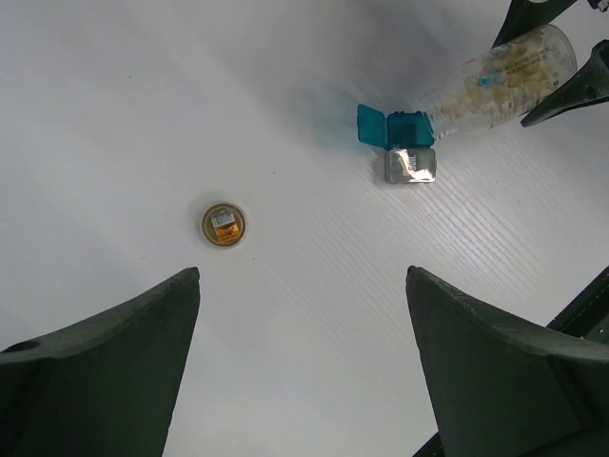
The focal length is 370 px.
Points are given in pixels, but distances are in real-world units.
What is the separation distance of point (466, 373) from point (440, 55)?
30.7 cm

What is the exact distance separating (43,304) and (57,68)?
0.198 meters

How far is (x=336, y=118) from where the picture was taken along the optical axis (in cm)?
31.9

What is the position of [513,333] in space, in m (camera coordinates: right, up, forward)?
(0.045, -0.022, 0.081)

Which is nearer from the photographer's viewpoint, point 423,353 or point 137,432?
point 137,432

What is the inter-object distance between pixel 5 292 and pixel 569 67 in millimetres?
453

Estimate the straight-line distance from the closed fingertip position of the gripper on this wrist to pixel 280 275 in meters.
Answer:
0.173

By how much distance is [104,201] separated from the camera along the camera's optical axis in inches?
12.24

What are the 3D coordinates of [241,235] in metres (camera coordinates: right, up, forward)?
(-0.055, -0.003, 0.307)

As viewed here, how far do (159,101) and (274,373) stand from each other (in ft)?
0.827

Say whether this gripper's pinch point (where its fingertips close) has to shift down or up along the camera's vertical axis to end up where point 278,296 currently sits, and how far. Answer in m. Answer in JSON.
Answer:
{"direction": "down", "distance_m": 0.038}

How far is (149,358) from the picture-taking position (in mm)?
102

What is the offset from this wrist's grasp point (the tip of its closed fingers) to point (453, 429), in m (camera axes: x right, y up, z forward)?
(0.042, -0.037, -0.047)

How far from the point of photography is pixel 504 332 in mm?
81

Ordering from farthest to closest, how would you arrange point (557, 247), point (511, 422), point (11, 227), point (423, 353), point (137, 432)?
point (557, 247) > point (11, 227) > point (423, 353) > point (137, 432) > point (511, 422)

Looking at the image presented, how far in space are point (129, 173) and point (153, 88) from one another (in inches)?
2.95

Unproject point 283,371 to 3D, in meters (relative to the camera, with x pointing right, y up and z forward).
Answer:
(-0.021, -0.122, 0.322)

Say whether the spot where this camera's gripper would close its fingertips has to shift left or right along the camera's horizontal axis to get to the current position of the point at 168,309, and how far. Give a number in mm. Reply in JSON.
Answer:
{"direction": "left", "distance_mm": 42}

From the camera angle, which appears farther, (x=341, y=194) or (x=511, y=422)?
(x=341, y=194)

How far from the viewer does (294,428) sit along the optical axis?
1.061 ft

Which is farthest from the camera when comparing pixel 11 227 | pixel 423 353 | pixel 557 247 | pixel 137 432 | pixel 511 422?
pixel 557 247

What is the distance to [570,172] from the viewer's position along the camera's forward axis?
1.086 feet

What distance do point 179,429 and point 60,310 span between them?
0.469ft

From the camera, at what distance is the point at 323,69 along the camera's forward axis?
0.318 meters

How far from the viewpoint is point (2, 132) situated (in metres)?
0.305

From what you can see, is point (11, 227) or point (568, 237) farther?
point (568, 237)

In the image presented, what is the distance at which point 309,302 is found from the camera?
322 mm
